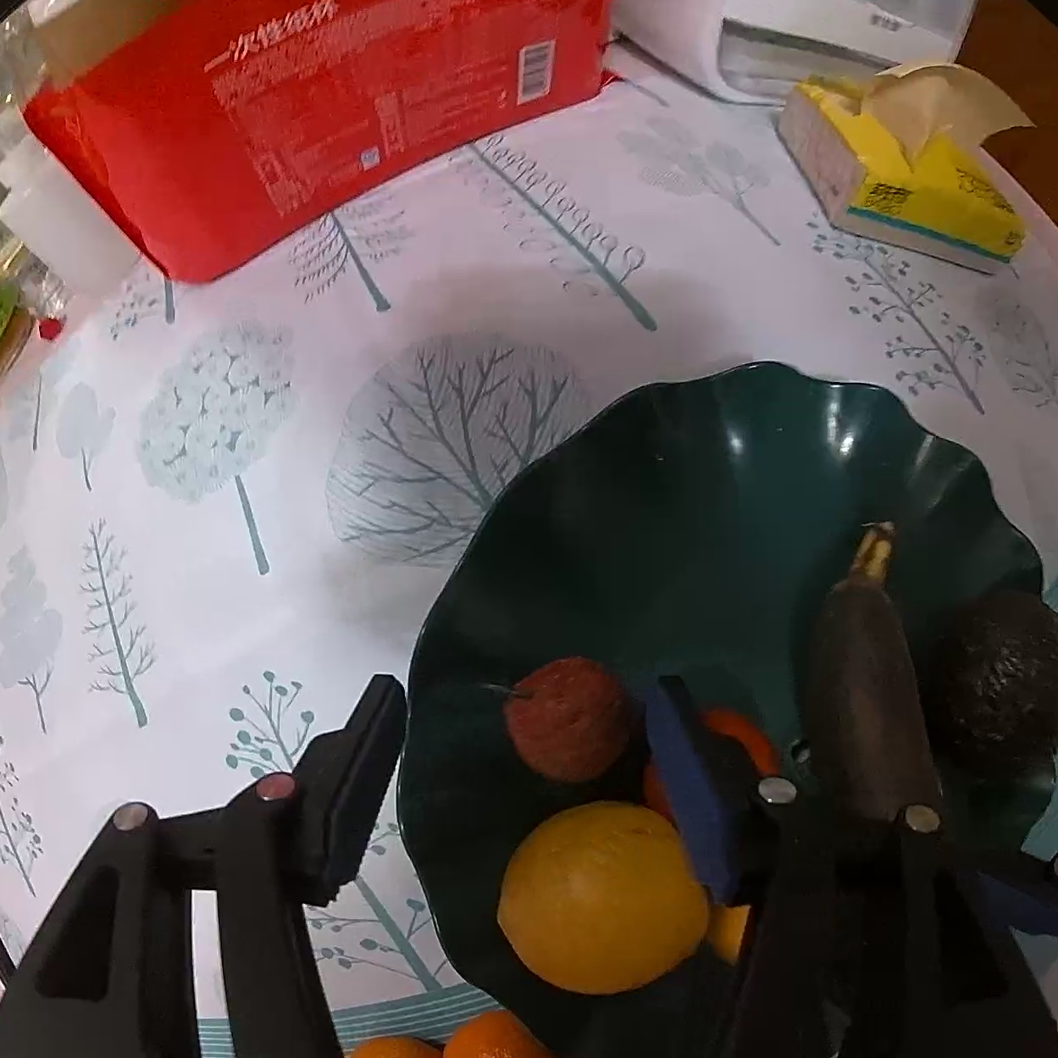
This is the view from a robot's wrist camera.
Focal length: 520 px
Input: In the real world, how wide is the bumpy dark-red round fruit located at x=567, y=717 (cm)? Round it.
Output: My estimate is 3 cm.
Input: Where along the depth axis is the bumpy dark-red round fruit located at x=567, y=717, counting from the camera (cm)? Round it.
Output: Roughly 13 cm from the viewpoint.
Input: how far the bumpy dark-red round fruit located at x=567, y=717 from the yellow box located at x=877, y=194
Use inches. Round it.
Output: Estimated: 11 in.
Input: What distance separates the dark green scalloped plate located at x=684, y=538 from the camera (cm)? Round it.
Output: About 15 cm from the camera.
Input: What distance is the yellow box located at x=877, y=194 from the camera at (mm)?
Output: Approximately 160 mm.
